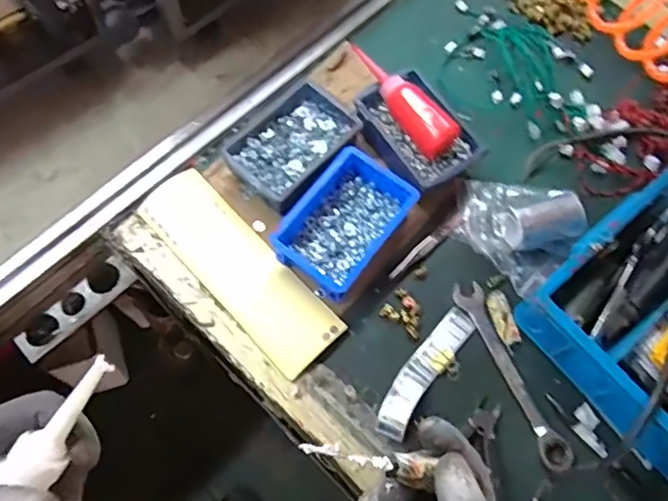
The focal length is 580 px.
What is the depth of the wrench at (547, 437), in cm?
60.0
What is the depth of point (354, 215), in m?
0.605
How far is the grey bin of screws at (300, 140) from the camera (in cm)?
66.5
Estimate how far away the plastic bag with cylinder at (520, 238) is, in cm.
65.1
